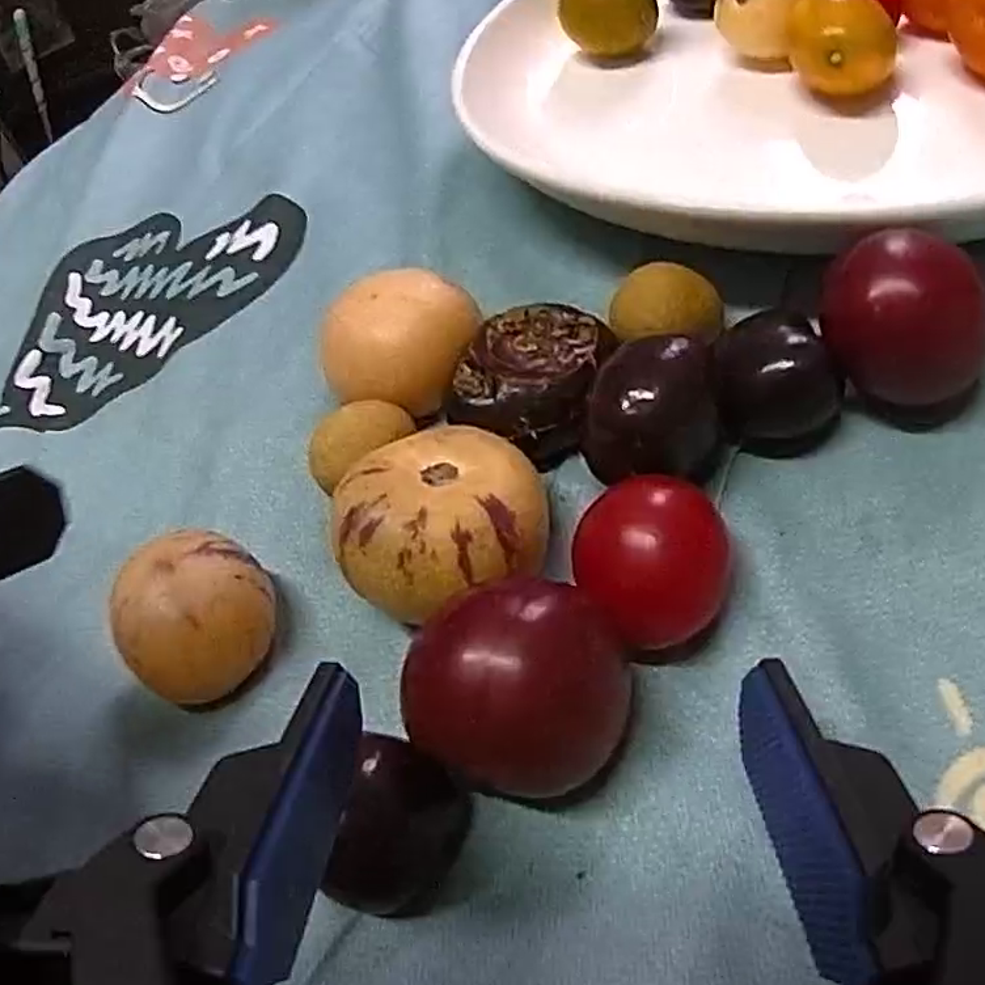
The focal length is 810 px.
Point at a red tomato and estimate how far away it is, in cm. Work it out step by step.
Location: (649, 544)
Opposite edges: (605, 493), (710, 623)
Apparent size = sqrt((710 - 605)**2 + (623 - 493)**2) = 167 px
Real size ~ 3.1 cm
Distance = focal length * real size / apparent size = 810 * 3.1 / 167 = 15.0 cm
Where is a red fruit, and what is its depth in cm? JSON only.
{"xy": [904, 301], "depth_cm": 15.0}
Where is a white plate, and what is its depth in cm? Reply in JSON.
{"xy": [685, 142], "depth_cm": 24.7}
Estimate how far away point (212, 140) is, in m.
0.375
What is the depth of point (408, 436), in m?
0.172
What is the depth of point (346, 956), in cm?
12.9
